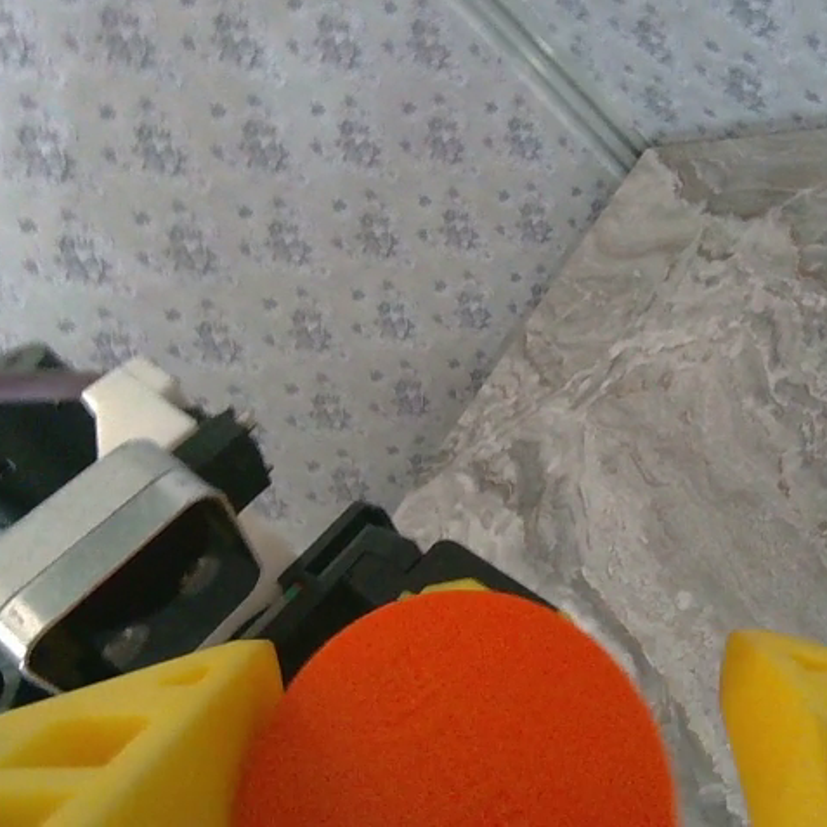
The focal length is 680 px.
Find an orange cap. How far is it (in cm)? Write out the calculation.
Pixel: (453, 709)
Opposite edges: (278, 709), (647, 709)
Apparent size = 647 - 278 = 369 px
Real size ≈ 4.5 cm
Distance = focal length * real size / apparent size = 680 * 4.5 / 369 = 8.3 cm
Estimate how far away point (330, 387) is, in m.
0.697
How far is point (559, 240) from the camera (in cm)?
75.1
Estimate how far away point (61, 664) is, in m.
0.118
